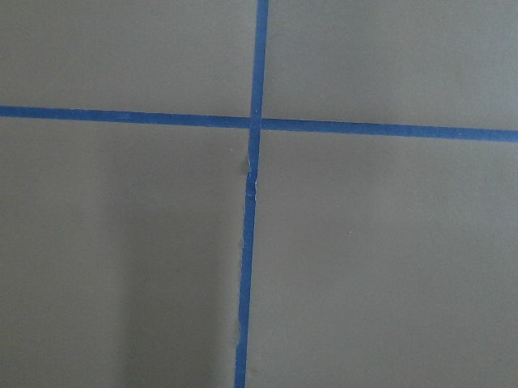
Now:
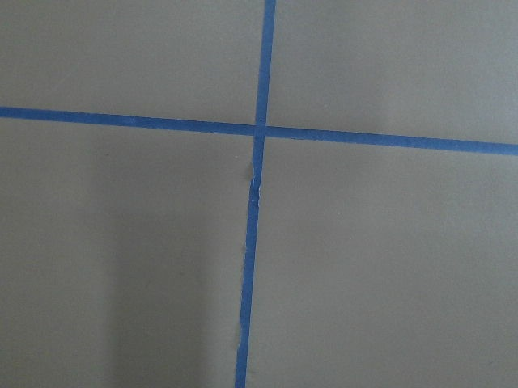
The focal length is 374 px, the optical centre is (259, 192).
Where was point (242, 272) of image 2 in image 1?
[240, 268]
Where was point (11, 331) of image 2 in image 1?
[11, 329]
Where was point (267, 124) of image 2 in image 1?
[262, 116]
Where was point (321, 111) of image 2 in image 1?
[318, 101]
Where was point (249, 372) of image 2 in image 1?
[249, 370]
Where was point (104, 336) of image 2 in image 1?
[102, 334]
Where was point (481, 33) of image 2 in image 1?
[485, 16]
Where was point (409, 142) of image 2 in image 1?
[410, 131]
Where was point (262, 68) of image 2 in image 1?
[256, 59]
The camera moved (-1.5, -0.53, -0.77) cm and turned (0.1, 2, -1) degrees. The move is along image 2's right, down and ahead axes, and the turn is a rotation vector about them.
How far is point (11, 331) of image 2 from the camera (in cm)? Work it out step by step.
Match in image 1: (11, 329)
Lens distortion: small
Corrected for the turn = (11, 329) rotated by (-0.1, -2, 1) degrees = (-11, 329)
Shift in x = -11 - 11 = -22 px
Pixels from centre = -11 - 259 = -270 px
Depth = (focal length * move right - pixels from centre * move ahead) / shift = (374 * (-1.5) - (-270) * (-0.77)) / (-22) = (-561 - 207.9) / (-22) = -768.9 / (-22) = 34.9 cm
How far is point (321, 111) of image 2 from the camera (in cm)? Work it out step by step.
Match in image 1: (318, 101)
Lens distortion: small
Corrected for the turn = (318, 101) rotated by (-0.1, -2, 1) degrees = (306, 103)
Shift in x = 306 - 321 = -15 px
Pixels from centre = 306 - 259 = 47 px
Depth = (focal length * move right - pixels from centre * move ahead) / shift = (374 * (-1.5) - 47 * (-0.77)) / (-15) = (-561 - (-36.19)) / (-15) = -524.81 / (-15) = 35.0 cm
